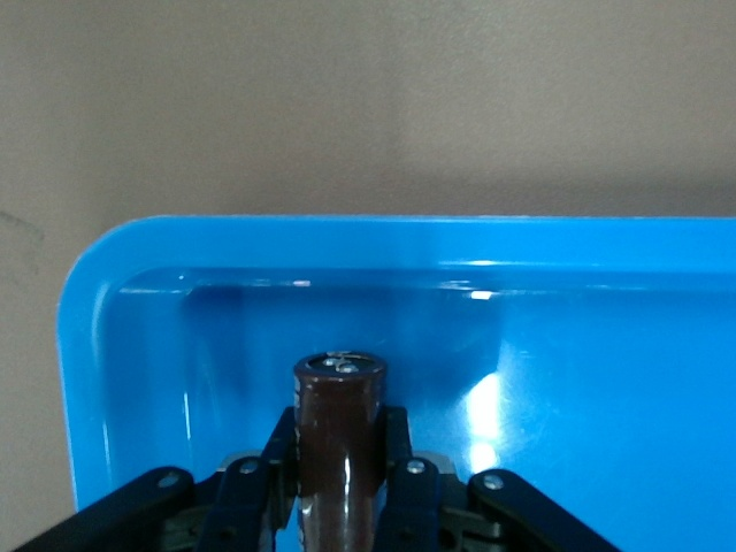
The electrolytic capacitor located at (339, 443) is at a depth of 13.0 centimetres.
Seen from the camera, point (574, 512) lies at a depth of 16.2 centimetres.
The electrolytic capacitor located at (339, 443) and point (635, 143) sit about 13.2 centimetres from each other.
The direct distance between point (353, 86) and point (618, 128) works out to 8.6 centimetres.
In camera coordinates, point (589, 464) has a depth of 15.8 centimetres.
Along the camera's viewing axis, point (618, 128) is 14.1 centimetres out.
